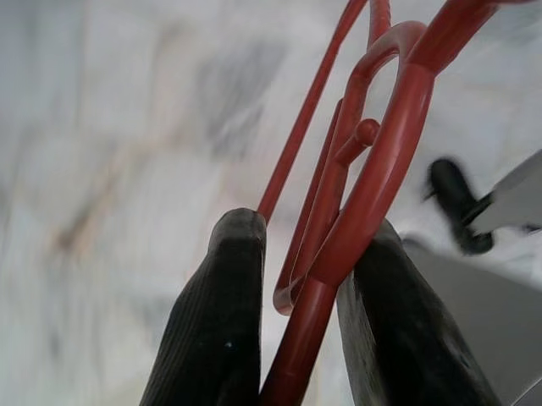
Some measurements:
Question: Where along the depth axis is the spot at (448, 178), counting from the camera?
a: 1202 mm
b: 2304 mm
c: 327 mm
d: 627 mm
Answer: d

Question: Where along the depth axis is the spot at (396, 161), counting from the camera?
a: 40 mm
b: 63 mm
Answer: b

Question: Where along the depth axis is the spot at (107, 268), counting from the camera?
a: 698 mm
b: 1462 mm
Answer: a

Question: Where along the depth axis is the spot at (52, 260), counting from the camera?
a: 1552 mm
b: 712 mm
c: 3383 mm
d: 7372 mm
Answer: b

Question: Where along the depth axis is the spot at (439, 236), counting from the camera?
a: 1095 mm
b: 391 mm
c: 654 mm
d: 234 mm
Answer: c

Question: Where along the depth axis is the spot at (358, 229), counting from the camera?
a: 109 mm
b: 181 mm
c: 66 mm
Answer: c

